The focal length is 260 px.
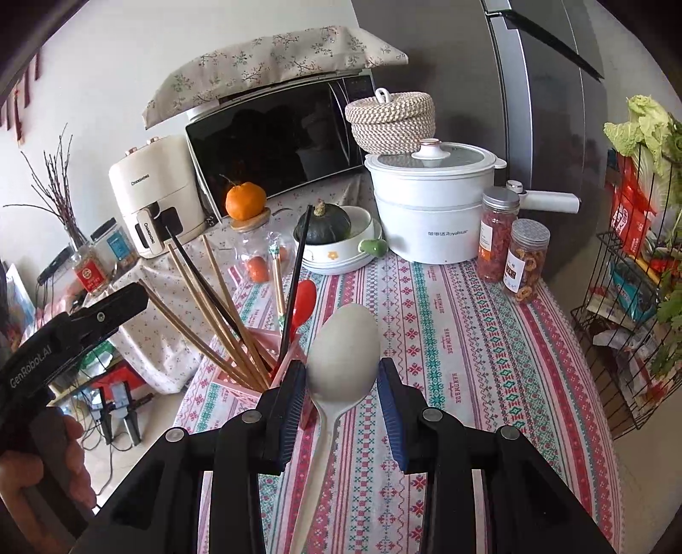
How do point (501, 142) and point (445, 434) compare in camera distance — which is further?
point (501, 142)

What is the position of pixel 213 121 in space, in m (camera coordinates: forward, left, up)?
(0.403, 0.267, 0.370)

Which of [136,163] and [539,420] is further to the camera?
[136,163]

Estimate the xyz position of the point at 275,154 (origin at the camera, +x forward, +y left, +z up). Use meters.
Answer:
(0.513, 0.150, 0.325)

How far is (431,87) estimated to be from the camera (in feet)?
1.657

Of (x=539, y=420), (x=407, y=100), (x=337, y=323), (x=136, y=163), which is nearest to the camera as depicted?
(x=337, y=323)

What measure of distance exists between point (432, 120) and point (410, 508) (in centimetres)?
56.1

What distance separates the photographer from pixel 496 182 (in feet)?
1.650

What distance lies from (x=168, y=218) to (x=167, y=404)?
60.7cm

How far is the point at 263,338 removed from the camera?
0.913 feet

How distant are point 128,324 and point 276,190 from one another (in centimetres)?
55.9

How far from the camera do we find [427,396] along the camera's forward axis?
0.915 ft

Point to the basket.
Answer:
(239, 382)

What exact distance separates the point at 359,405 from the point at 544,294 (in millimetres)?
337

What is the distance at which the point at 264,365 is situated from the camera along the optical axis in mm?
272

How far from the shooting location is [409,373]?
308mm

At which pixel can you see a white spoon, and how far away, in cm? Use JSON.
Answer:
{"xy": [343, 354], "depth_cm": 12.7}

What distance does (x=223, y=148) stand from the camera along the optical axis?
45.0 cm

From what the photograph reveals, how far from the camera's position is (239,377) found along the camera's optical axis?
248 millimetres
